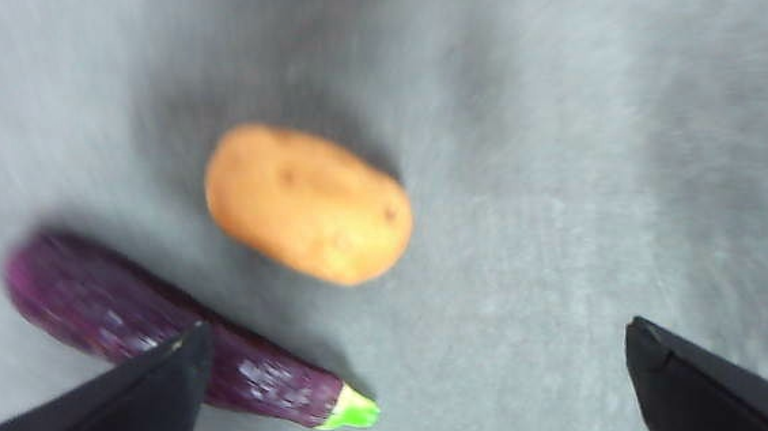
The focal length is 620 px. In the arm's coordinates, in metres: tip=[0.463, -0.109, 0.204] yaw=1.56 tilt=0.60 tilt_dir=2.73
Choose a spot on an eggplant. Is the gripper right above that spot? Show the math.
Eggplant: pixel (71, 286)
Going straight down, the gripper lands at: (326, 337)
Offset right in the image ≈ -0.105 m
Offset up in the image ≈ 0.021 m
Image right, in the arm's axes = (cos(yaw), sin(yaw)) = (cos(1.56), sin(1.56)) = (0.011, 1.000)
Image up, in the arm's axes = (-sin(yaw), cos(yaw)) = (-1.000, 0.011)
Move = offset right × image right + offset up × image up = -0.105 × (0.011, 1.000) + 0.021 × (-1.000, 0.011) = (-0.022, -0.105) m
Target = tip + move = (0.463, -0.109) + (-0.022, -0.105) = (0.441, -0.214) m
Length of the move = √((-0.022)² + (-0.105)²) = 0.107 m
Lined up (within 0.02 m)? 0.107 ≥ 0.02, so no
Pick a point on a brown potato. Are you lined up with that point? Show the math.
Brown potato: pixel (288, 191)
Going straight down, the gripper lands at: (326, 337)
Offset right in the image ≈ -0.023 m
Offset up in the image ≈ 0.060 m
Image right, in the arm's axes = (cos(yaw), sin(yaw)) = (cos(1.56), sin(1.56)) = (0.011, 1.000)
Image up, in the arm's axes = (-sin(yaw), cos(yaw)) = (-1.000, 0.011)
Move = offset right × image right + offset up × image up = -0.023 × (0.011, 1.000) + 0.060 × (-1.000, 0.011) = (-0.060, -0.022) m
Target = tip + move = (0.463, -0.109) + (-0.060, -0.022) = (0.403, -0.131) m
Length of the move = √((-0.060)² + (-0.022)²) = 0.064 m
Lined up (within 0.02 m)? 0.064 ≥ 0.02, so no
